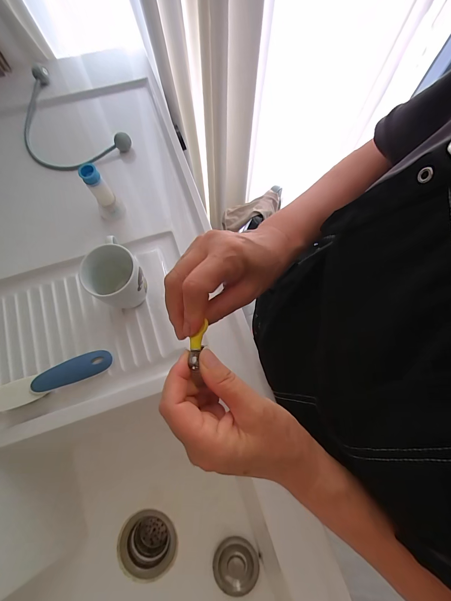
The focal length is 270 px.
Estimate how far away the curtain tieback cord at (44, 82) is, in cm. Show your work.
Endpoints: (31, 68), (131, 148)
Actual size ≈ 26.5 cm
Size in the image = √((131 − 31)² + (148 − 68)²) = 128 px
Distance = focal length × actual size / size in the image = 270 × 26.5 / 128 = 55.9 cm
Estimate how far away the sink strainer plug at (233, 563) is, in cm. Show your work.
Endpoints: (236, 536), (236, 597)
Actual size ≈ 11.4 cm
Size in the image = 597 − 536 = 61 px
Distance = focal length × actual size / size in the image = 270 × 11.4 / 61 = 50.5 cm
